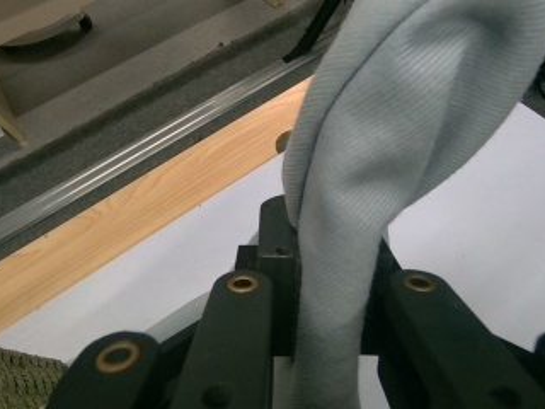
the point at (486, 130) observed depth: 70mm
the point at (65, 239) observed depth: 447mm
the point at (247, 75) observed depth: 1417mm
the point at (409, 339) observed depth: 62mm
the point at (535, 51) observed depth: 61mm
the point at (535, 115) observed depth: 449mm
